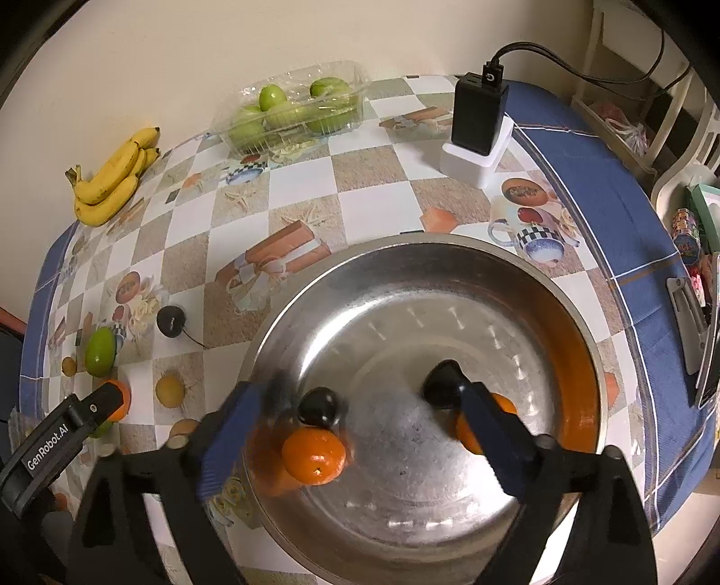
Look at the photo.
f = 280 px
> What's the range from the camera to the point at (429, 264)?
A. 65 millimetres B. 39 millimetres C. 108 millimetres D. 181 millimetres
D.
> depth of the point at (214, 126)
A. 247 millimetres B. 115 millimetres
A.
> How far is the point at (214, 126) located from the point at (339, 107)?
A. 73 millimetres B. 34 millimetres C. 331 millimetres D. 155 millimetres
D.
